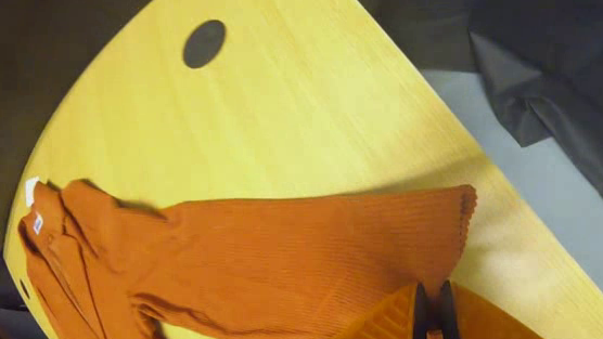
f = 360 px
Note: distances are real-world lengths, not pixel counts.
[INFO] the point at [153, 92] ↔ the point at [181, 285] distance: 21.1 centimeters
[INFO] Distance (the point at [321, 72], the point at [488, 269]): 19.8 centimeters
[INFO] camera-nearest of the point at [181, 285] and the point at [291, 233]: the point at [291, 233]
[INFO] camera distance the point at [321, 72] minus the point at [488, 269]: 7.3 centimeters
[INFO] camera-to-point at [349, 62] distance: 24.9 centimeters
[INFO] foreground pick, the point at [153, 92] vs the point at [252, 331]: the point at [252, 331]
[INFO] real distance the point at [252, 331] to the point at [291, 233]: 9.9 centimeters
